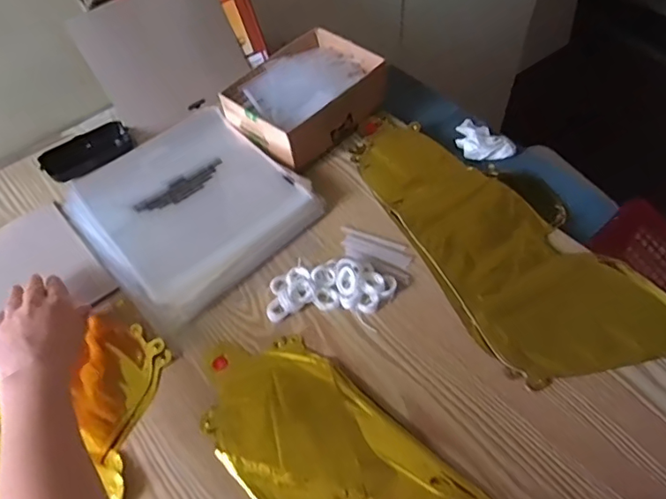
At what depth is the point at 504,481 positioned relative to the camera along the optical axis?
43.9cm

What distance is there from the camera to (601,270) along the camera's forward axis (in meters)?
0.546

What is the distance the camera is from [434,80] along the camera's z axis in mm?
1712

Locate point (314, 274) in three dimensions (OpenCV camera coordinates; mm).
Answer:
(-20, 27, 555)

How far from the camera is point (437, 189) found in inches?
24.25

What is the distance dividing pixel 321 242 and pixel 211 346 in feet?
0.552

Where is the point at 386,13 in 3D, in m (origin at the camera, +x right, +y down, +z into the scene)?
(0.105, -0.460, 0.988)

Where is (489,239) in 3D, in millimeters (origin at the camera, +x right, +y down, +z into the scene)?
(176, -12, 567)

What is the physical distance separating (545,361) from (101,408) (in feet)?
1.437

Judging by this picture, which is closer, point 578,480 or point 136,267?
point 578,480

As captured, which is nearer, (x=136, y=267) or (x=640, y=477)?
(x=640, y=477)

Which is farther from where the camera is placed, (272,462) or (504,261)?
(504,261)

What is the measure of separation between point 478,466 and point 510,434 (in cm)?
4.4

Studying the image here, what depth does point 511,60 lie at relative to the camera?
5.103 ft

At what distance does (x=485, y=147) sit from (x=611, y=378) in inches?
12.74

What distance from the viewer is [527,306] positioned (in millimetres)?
532

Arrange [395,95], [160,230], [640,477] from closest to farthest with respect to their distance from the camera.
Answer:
1. [640,477]
2. [160,230]
3. [395,95]

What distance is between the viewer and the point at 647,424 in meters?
0.460

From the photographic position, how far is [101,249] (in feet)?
1.919

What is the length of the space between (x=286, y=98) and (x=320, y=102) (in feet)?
0.148

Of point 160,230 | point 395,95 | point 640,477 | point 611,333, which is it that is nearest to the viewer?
point 640,477

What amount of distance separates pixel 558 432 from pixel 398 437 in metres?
0.148

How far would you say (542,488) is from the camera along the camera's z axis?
0.434 m
